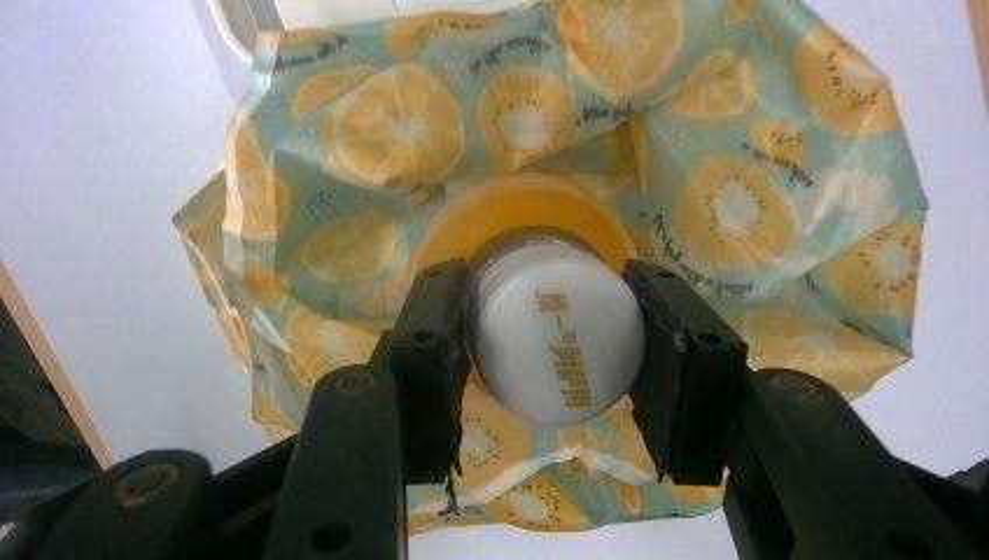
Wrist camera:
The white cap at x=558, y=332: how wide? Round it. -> 3 cm
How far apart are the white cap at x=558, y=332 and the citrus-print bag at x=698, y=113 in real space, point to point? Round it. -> 16 cm
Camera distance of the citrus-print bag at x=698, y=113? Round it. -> 21 cm
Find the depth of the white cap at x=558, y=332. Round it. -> 9 cm
